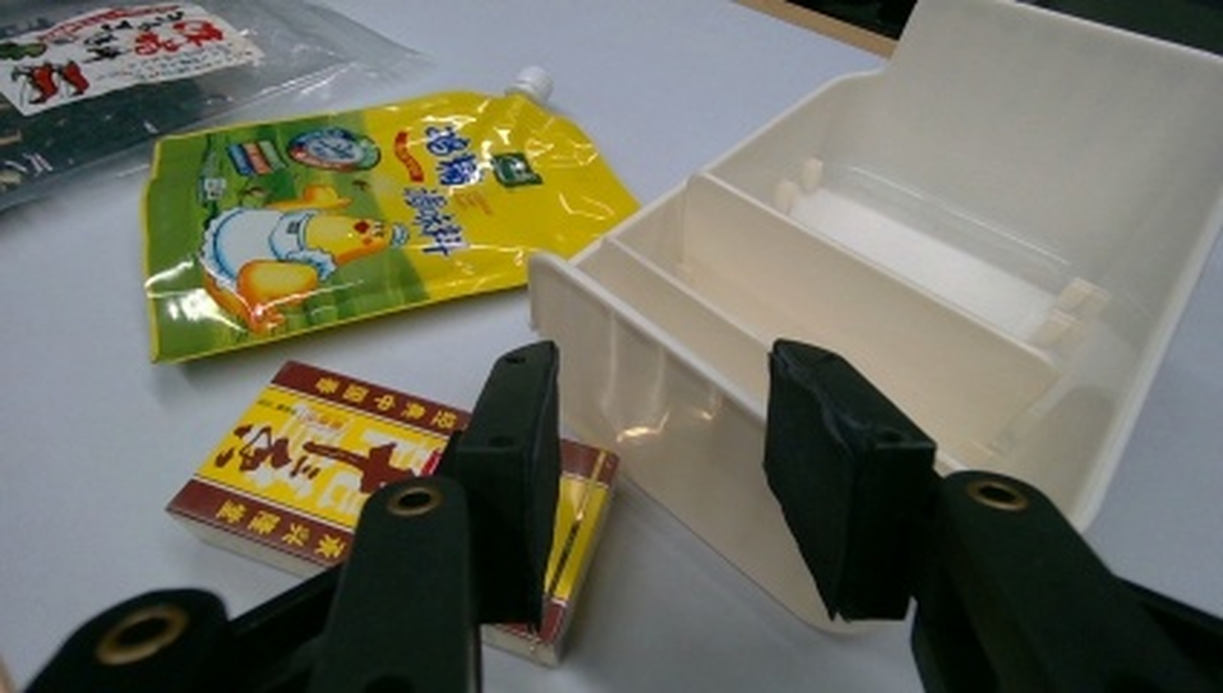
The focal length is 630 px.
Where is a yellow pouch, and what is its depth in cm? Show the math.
Location: (359, 218)
Opposite edges: (145, 256), (602, 158)
Size in the image = sqrt((602 - 145)**2 + (256 - 158)**2) = 467 px
True size ~ 20.2 cm
Distance = focal length * true size / size in the image = 630 * 20.2 / 467 = 27.3 cm
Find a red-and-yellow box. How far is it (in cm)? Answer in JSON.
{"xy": [338, 477], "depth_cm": 18.7}
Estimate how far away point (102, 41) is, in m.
0.350
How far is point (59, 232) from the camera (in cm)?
28.6
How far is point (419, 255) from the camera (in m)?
0.259
